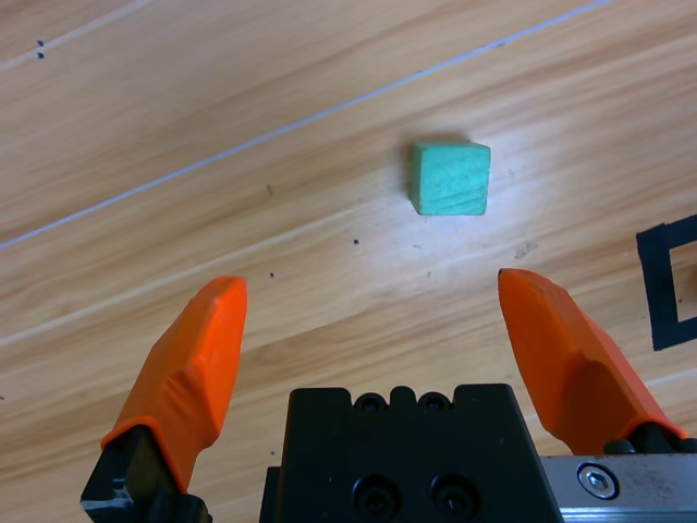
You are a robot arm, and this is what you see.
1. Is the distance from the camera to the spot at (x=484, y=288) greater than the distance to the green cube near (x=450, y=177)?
yes
